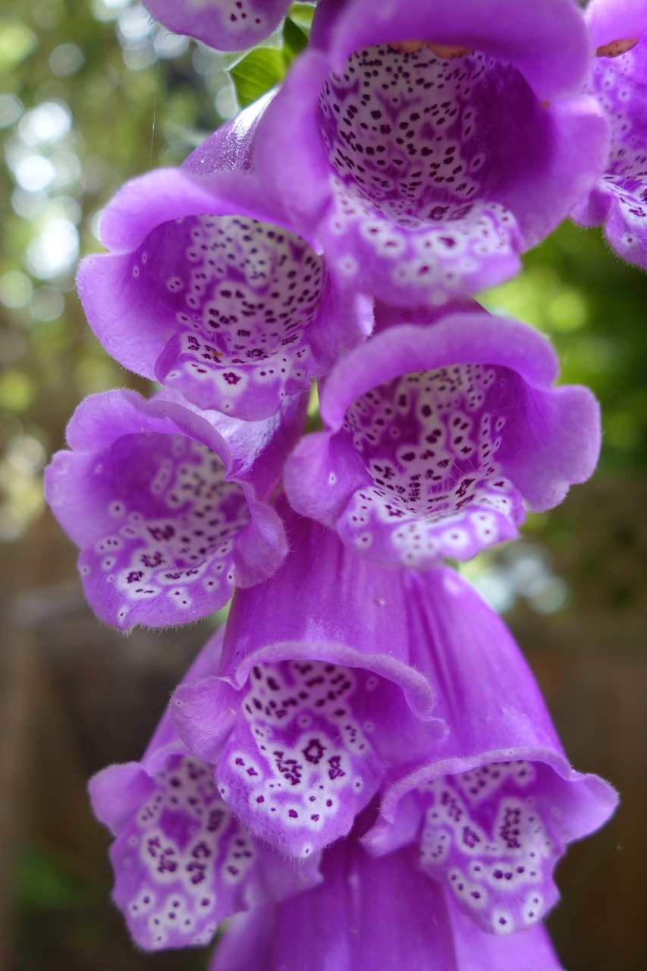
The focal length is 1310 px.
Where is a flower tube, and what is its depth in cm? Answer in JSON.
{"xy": [490, 772], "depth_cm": 15.3}
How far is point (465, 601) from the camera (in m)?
0.17
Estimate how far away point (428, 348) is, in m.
0.12
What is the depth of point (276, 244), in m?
0.15
